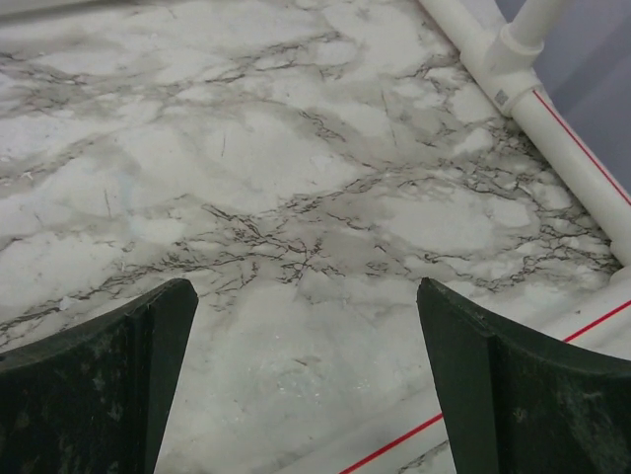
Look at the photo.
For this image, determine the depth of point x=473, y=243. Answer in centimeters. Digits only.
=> 26.0
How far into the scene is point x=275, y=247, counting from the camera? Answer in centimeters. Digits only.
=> 24.0
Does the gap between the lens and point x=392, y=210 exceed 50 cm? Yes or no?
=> no
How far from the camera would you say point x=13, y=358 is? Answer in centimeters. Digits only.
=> 7.6
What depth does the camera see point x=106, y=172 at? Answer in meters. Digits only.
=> 0.246
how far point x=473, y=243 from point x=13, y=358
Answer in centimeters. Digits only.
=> 24.8
